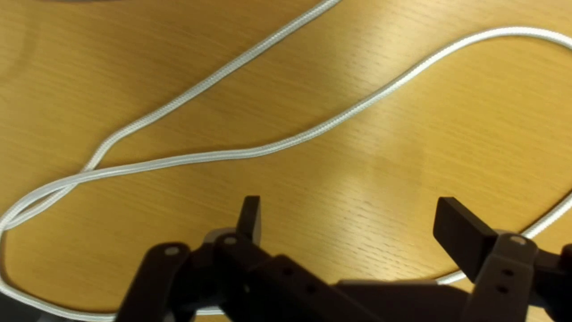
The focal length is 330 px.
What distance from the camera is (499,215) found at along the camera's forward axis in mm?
237

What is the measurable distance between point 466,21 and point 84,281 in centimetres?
34.4

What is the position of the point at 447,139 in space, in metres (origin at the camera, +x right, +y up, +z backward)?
(0.112, 0.017, -0.229)

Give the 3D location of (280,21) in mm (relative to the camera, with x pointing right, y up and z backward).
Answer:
(-5, 95, -221)

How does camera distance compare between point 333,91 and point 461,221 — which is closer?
point 461,221

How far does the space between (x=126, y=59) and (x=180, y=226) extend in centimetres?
12.8

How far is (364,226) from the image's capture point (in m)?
0.244

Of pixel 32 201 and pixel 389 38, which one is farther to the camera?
pixel 32 201

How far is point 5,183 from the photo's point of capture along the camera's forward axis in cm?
25.6

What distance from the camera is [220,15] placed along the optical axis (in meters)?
0.223

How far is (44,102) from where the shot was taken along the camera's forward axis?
0.796 feet

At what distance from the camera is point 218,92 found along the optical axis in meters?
0.232

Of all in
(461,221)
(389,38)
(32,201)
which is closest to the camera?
(461,221)

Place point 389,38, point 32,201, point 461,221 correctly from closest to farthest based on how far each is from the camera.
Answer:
1. point 461,221
2. point 389,38
3. point 32,201

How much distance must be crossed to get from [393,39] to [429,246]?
0.151 meters

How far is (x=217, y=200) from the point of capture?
0.814ft

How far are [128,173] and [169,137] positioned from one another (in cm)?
4.4

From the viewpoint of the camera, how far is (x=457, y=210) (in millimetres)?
140

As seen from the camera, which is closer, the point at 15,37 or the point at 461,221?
the point at 461,221

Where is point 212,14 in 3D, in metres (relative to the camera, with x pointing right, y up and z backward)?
(-0.051, 0.100, -0.223)

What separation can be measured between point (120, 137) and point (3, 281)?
0.162 metres

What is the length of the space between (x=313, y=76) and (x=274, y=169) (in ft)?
0.237

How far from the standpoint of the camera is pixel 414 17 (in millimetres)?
215
